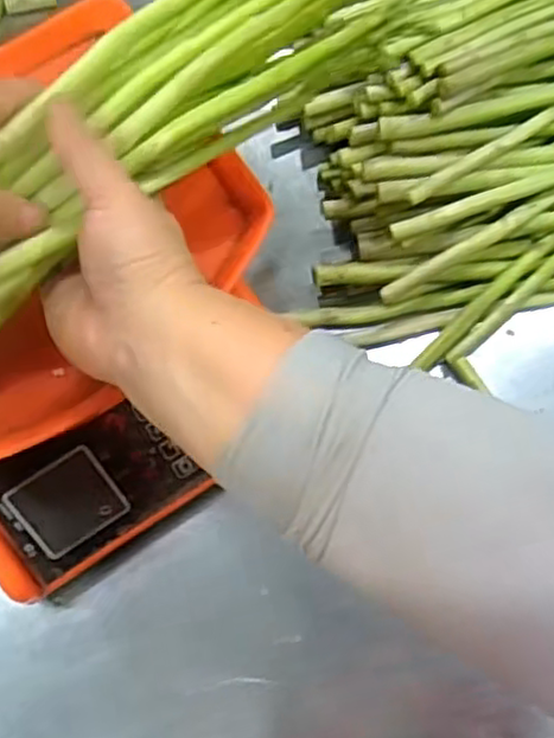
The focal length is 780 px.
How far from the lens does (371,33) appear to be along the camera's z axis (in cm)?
38.1

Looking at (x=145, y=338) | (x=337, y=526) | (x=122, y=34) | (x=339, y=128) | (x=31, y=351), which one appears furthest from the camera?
(x=339, y=128)

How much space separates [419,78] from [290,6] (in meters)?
0.186

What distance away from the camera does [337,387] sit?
297 mm

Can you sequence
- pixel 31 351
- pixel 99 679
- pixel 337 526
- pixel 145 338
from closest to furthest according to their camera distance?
pixel 337 526 < pixel 145 338 < pixel 31 351 < pixel 99 679

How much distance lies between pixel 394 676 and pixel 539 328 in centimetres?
26.6

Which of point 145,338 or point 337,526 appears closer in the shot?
point 337,526

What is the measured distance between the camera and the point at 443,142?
54.0 cm

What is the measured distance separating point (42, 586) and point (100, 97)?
0.971ft

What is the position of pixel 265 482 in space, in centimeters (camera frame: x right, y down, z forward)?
(-0.5, 4.5, 30.1)

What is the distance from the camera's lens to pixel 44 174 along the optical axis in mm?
379

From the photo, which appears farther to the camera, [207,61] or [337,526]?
[207,61]

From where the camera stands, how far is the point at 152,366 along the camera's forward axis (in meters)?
0.326

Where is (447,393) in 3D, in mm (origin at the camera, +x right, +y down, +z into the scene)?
(64, 10, 290)

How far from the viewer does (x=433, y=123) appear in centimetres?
53.5

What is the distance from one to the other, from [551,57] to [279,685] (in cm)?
46.2

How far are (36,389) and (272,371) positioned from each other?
182mm

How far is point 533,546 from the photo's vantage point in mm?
260

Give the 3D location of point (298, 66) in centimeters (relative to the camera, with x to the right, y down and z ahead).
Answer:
(1.0, -14.3, 38.0)

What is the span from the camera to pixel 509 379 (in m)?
0.543

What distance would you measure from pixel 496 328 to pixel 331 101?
0.667 ft

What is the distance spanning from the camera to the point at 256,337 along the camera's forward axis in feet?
1.032
